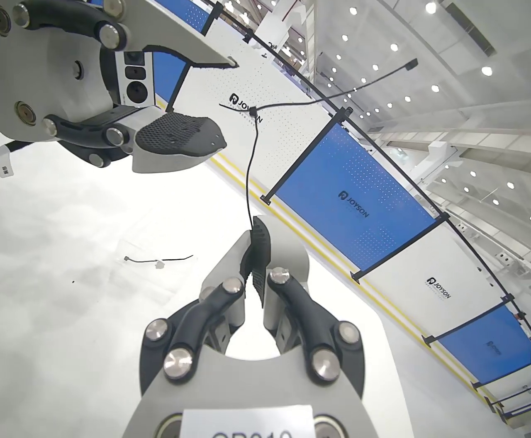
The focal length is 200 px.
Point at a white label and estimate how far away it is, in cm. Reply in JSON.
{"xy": [249, 421], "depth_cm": 4.7}
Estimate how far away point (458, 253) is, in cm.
199.8
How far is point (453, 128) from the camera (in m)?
3.731
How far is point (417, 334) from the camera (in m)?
2.347
